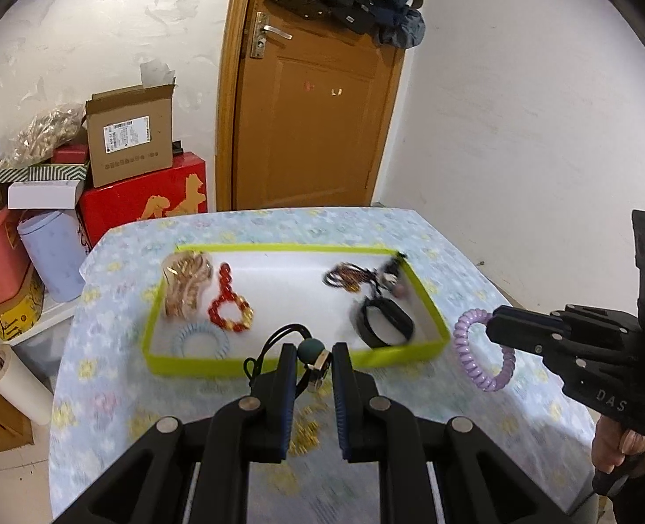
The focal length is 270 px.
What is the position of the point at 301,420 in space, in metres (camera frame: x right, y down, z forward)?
(-0.015, 0.122, 0.183)

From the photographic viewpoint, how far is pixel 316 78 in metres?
0.894

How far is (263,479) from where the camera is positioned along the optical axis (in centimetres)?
13.9

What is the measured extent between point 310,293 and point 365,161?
1.234 metres

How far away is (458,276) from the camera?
386 mm

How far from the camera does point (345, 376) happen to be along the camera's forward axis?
91mm

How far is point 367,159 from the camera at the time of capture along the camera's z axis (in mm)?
1361

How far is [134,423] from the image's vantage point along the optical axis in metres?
0.145

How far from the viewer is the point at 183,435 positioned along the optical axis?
0.060m

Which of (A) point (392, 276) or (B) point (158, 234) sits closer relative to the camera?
(A) point (392, 276)

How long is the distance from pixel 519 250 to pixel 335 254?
1131mm

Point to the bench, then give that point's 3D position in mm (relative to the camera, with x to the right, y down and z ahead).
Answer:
(434, 261), at (179, -3, 408)

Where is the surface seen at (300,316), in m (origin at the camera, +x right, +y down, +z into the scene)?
(-0.023, 0.056, 0.272)

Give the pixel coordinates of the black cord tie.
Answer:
[311,350]

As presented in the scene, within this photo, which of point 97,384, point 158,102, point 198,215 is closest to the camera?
point 97,384

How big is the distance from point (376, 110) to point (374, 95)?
8.6 centimetres

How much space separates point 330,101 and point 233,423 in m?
1.192

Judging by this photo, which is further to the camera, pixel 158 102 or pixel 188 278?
pixel 158 102

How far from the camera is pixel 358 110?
1131 mm
